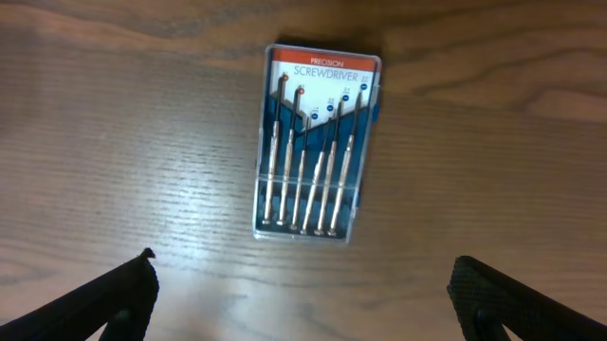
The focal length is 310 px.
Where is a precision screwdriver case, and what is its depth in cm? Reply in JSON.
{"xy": [321, 81], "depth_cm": 19.8}
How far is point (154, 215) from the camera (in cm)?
23.6
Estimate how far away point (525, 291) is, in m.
0.071
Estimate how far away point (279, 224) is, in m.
0.227
